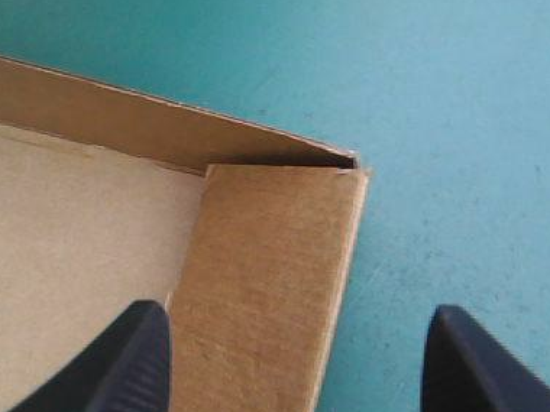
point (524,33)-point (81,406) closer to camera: point (81,406)
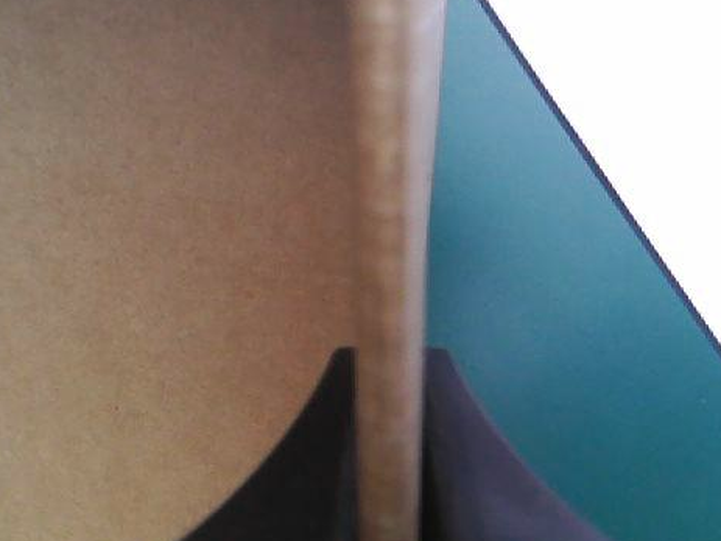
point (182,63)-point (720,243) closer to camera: point (182,63)
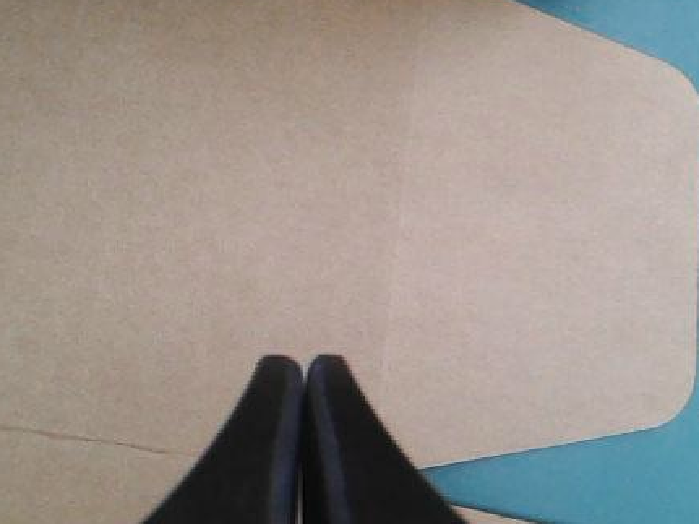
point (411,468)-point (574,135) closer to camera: point (411,468)
